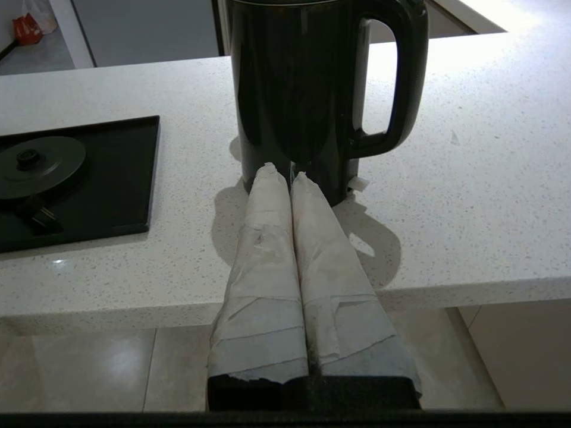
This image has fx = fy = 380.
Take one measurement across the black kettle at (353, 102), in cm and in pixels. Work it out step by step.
Real size ~ 15.3 cm
Edges: (237, 102), (419, 102)
Size in pixels = 419 - 237 = 182 px
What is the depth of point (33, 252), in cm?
38.0
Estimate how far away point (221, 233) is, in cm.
37.8
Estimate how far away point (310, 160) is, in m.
0.350
